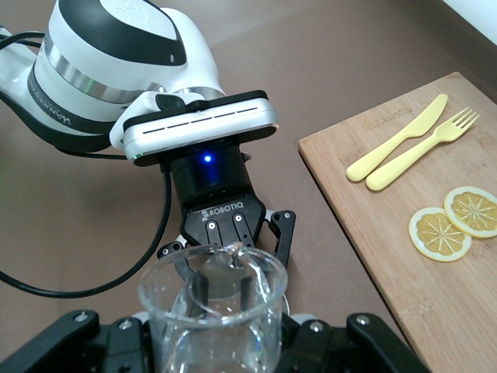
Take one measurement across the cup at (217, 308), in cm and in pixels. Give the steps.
True size ≈ 5.2 cm
Opposite edges: (144, 308), (281, 308)
Size in pixels = 281 - 144 = 137 px
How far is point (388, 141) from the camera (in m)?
0.373
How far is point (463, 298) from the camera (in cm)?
28.6
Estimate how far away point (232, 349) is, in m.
0.109
